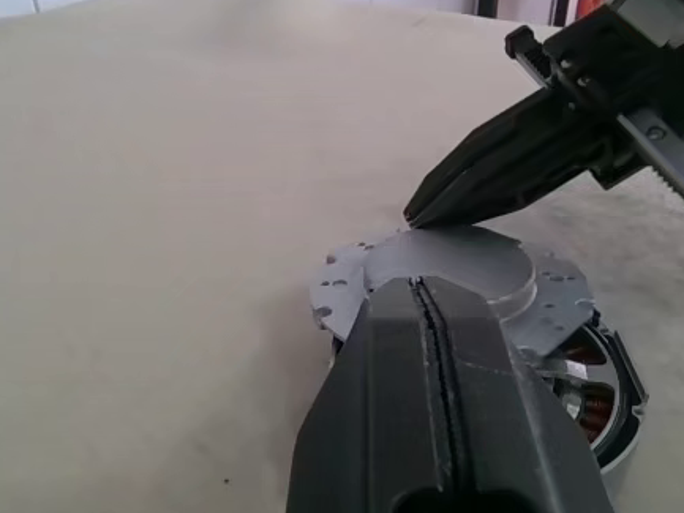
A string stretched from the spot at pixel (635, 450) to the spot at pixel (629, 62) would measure 11 cm.
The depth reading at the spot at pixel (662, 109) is 19 cm.
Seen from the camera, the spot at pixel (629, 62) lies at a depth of 19 cm.
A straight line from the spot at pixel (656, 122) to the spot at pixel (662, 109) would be 1 cm long.
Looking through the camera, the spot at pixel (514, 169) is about 21 cm away.
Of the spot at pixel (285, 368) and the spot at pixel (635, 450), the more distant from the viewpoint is the spot at pixel (285, 368).
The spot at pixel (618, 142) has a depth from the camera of 20 cm.
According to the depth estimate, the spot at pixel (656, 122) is 18 cm from the camera.
